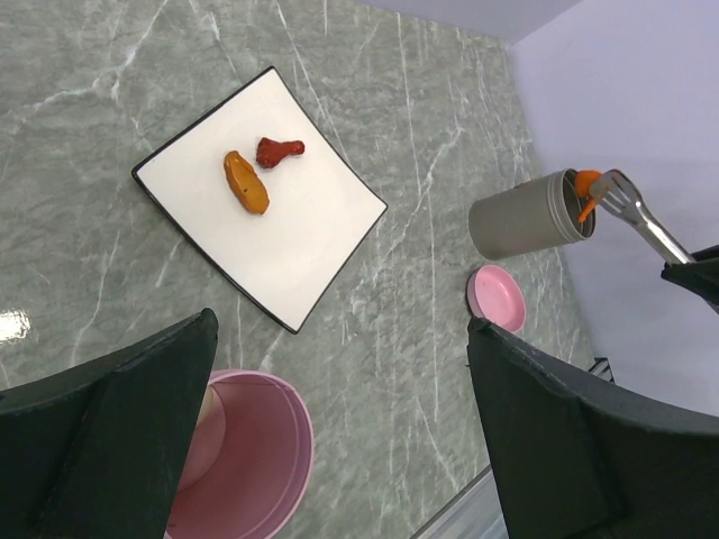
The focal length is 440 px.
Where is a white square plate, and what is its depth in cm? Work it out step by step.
Pixel: (303, 253)
Edges: (201, 118), (332, 279)
Span in the image = sqrt((332 - 201)^2 + (279 - 118)^2) = 208 px
Actual span ≈ 21.5 cm
Distance = focal length * actual span / span in the image = 440 * 21.5 / 208 = 45.5 cm
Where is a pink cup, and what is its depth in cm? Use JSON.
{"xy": [243, 454], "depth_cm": 36.1}
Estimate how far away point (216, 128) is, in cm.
44.2
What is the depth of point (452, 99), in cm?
74.7
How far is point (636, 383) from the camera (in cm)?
91.7
